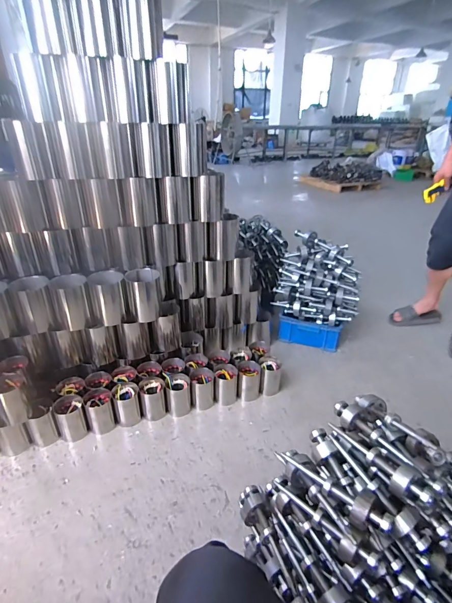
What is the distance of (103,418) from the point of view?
1133mm

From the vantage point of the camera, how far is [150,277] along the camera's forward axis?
1.195m

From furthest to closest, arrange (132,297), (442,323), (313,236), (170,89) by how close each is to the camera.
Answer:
(442,323) → (313,236) → (132,297) → (170,89)

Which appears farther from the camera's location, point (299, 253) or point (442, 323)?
point (442, 323)

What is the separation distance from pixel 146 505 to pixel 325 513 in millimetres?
606

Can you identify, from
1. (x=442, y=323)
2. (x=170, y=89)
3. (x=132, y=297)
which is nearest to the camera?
(x=170, y=89)

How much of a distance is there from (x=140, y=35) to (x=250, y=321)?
1061 mm

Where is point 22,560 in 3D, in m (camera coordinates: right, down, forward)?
(-0.490, 0.625, 0.802)

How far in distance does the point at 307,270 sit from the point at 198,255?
19.13 inches

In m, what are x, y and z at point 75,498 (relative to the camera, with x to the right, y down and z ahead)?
(-0.428, 0.560, 0.946)

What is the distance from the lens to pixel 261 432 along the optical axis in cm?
114.2

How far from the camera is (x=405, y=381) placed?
134.9 cm

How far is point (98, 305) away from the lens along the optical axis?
3.761 feet

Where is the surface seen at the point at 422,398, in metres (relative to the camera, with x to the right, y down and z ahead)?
(0.752, 0.372, 1.274)

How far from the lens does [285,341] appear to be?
5.199 ft

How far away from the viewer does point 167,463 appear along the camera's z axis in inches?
41.07

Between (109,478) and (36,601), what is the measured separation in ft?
0.980

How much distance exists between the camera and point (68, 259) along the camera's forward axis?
1156 millimetres

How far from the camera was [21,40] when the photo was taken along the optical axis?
84.7 cm

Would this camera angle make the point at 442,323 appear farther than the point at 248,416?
Yes

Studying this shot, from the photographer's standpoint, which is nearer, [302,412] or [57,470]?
[57,470]

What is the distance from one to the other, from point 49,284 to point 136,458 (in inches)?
24.39

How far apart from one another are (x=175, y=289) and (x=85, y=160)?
0.549 metres
